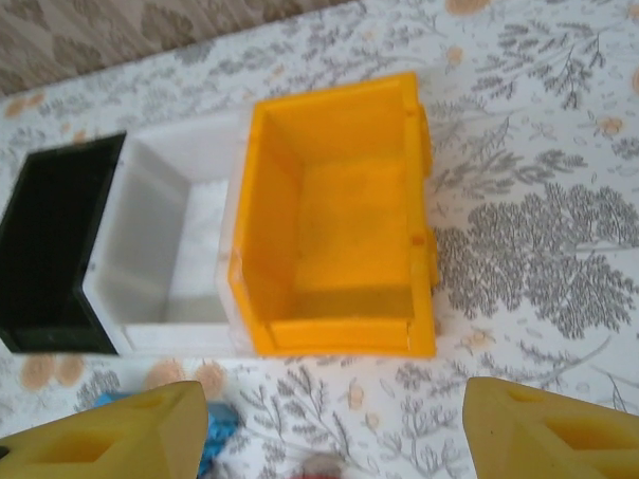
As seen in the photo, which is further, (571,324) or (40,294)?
(40,294)

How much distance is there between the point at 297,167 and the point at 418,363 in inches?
6.98

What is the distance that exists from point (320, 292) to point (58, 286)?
25.4 cm

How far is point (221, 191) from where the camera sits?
388 mm

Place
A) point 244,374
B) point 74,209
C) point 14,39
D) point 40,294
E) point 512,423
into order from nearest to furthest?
1. point 512,423
2. point 244,374
3. point 40,294
4. point 74,209
5. point 14,39

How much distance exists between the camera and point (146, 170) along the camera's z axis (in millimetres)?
344

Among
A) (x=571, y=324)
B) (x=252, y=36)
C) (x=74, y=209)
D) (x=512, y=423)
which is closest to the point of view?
(x=512, y=423)

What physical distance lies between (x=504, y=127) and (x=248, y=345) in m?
0.252

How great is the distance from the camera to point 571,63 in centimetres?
31.9

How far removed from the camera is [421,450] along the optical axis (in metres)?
0.253

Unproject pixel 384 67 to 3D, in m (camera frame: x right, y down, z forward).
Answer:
(0.061, -0.161, 0.385)

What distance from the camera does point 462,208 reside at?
0.998 ft

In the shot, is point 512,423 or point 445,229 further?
point 445,229

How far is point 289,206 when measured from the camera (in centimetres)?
32.5

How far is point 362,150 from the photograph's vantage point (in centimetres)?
32.5

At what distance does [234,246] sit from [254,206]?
31 mm

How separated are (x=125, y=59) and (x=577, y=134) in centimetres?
52.9

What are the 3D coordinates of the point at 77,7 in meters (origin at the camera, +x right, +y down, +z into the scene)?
(-0.277, -0.266, 0.477)

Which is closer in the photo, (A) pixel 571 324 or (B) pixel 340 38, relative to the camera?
(A) pixel 571 324

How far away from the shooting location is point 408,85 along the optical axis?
0.879 ft

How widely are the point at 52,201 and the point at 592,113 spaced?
1.527 feet

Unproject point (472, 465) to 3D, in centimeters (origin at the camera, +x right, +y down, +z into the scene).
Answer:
(9.1, 13.4, 24.0)

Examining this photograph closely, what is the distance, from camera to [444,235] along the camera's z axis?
0.988 feet
